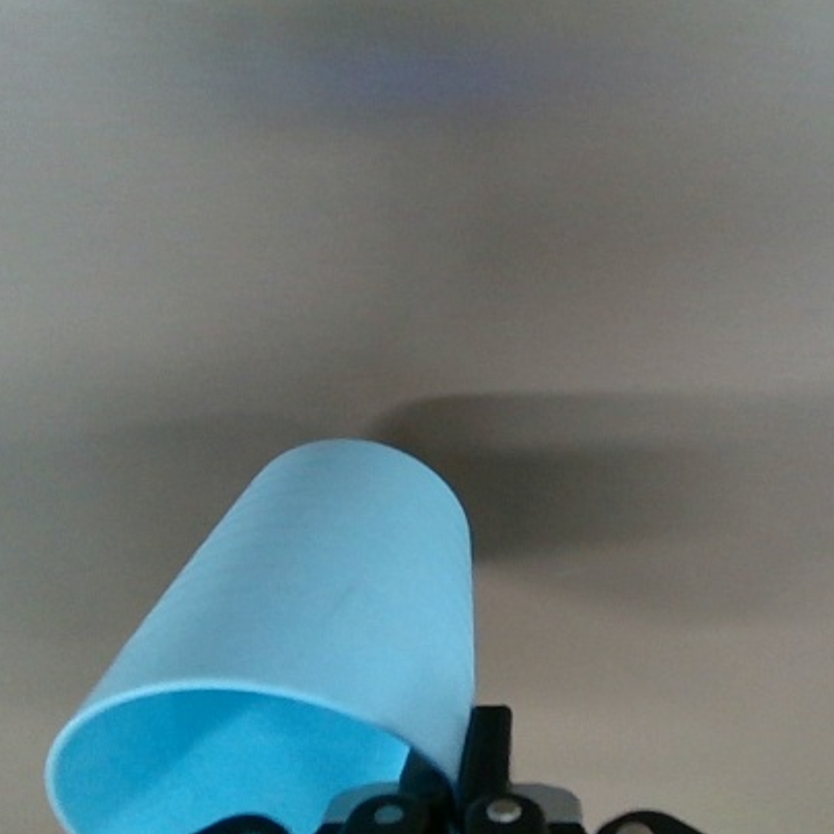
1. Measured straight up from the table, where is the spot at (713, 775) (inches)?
0.0
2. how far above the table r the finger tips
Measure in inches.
2.9
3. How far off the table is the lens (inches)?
6.9
